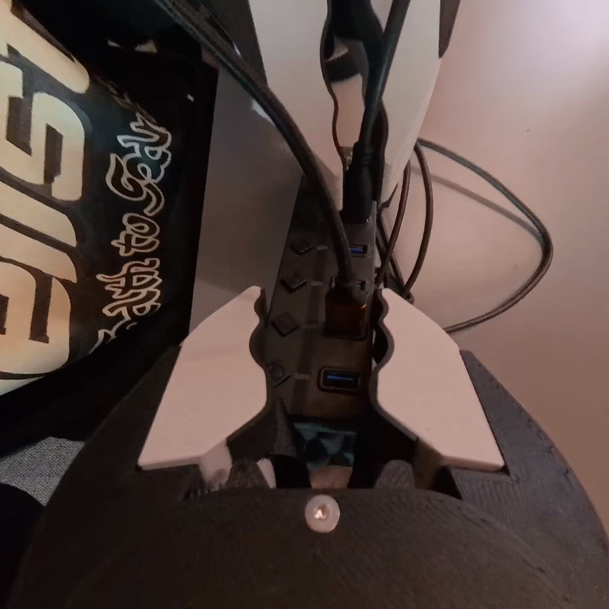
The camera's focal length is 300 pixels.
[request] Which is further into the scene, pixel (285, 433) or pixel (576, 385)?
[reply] pixel (576, 385)
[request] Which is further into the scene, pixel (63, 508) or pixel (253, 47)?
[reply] pixel (253, 47)
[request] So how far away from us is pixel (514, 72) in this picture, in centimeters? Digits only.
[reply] 22.7
